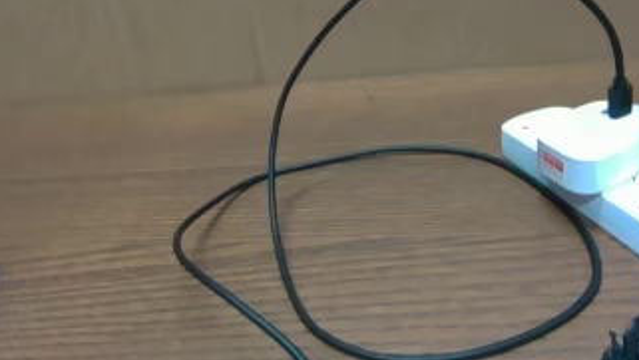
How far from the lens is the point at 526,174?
1.466 ft

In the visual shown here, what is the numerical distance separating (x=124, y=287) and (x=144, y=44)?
0.322 meters

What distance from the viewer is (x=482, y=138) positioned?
0.500m

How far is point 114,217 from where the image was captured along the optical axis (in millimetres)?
479

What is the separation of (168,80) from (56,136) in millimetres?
125

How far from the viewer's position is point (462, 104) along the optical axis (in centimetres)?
55.4

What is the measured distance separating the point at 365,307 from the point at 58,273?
208mm

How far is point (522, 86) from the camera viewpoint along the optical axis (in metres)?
0.568

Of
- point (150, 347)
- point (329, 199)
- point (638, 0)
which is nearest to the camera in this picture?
point (150, 347)

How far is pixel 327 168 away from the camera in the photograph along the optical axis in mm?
498

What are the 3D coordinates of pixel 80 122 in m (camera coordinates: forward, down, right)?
(0.634, -0.058, -0.237)

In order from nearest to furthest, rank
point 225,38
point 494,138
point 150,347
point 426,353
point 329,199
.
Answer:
point 426,353 → point 150,347 → point 329,199 → point 494,138 → point 225,38

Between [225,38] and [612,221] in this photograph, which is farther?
[225,38]

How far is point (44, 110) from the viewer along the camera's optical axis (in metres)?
0.673

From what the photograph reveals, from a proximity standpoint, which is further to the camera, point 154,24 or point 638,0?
point 154,24

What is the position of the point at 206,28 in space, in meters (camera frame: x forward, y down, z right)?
(0.632, -0.152, -0.114)

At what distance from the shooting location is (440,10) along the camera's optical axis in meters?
0.592

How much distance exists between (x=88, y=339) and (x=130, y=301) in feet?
0.110

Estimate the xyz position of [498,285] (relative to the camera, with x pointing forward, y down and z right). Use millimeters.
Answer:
(365, 57, 98)

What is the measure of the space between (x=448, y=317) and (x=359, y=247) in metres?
0.079

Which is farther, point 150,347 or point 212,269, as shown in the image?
point 212,269

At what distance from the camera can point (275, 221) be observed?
423mm

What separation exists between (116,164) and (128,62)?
161mm
